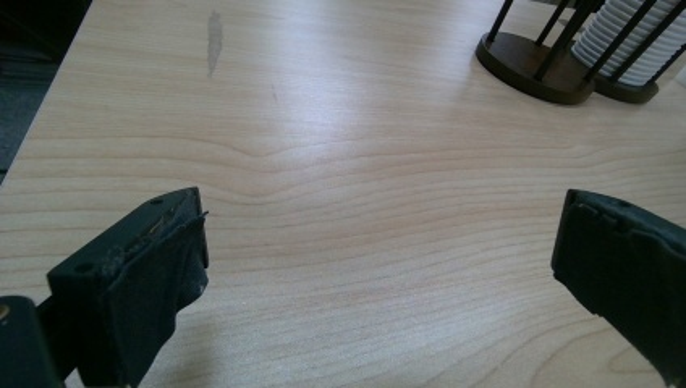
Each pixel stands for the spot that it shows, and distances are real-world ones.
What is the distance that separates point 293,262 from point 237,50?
0.161 metres

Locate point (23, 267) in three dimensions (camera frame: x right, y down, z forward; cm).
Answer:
(-10.2, 2.3, 11.1)

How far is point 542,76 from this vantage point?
286 millimetres

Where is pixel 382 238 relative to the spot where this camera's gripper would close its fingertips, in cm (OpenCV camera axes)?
(0.8, 1.2, 3.9)

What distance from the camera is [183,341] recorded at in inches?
4.22

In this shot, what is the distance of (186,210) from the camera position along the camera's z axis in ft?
0.256

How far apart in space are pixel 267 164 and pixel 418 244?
79 millimetres

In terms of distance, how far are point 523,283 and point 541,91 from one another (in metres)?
0.200

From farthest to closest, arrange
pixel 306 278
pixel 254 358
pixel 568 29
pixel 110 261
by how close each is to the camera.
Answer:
1. pixel 568 29
2. pixel 306 278
3. pixel 254 358
4. pixel 110 261

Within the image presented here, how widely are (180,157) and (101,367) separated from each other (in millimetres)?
114

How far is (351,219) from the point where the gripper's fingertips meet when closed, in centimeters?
4.2

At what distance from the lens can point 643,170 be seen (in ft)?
0.815

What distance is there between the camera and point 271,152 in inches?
6.78

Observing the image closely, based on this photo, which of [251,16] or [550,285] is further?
[251,16]

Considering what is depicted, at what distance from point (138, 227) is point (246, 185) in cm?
9.0

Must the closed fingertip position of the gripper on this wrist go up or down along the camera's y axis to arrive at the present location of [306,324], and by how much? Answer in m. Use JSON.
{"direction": "down", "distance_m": 0.037}

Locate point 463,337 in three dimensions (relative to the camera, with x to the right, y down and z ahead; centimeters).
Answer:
(4.4, 5.3, 12.9)

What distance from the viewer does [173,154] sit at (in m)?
0.157

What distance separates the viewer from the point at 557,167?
8.86 inches

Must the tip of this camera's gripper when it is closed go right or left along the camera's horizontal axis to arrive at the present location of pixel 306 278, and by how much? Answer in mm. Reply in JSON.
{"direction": "left", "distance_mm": 23}

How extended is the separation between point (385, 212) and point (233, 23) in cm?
18.9

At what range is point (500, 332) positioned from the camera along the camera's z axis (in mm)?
134

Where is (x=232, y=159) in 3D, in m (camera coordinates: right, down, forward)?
(-0.052, -0.016, 0.163)

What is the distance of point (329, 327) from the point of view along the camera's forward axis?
12.0 cm

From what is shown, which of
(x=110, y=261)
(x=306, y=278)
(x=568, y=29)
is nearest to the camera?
(x=110, y=261)

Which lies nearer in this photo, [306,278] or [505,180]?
[306,278]

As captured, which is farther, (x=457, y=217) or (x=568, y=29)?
(x=568, y=29)
